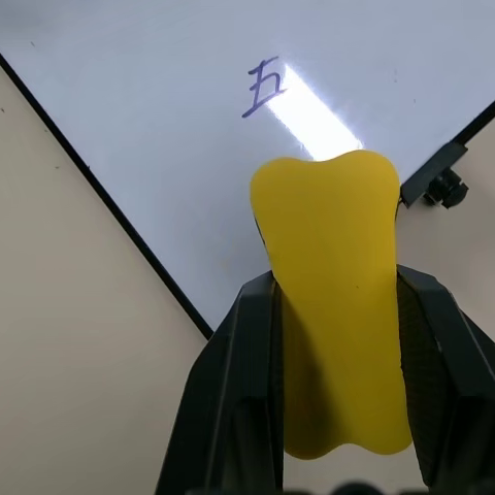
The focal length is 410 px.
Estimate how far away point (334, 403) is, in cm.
8.9
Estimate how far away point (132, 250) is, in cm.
20.1
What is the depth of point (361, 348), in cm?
8.9
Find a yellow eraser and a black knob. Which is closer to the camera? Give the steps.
Yellow eraser: pixel (327, 205), depth ≈ 9.1 cm
Black knob: pixel (444, 189), depth ≈ 17.3 cm
Compare the depths: 9.1 < 17.3
Answer: yellow eraser
